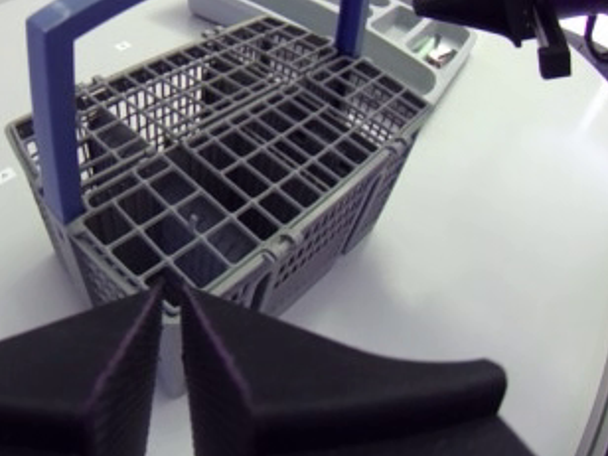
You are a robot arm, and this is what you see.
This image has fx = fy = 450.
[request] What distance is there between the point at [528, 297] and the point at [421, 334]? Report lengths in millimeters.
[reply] Estimated: 120 mm.
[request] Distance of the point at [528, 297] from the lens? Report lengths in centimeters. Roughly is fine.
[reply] It's 35 cm away.
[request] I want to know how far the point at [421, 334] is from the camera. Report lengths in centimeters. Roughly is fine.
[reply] Roughly 31 cm from the viewpoint.
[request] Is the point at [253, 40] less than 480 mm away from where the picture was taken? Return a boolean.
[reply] True
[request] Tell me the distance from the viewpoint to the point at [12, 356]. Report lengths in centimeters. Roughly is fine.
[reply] It's roughly 5 cm from the lens.
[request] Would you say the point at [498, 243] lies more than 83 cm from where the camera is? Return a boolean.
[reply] False
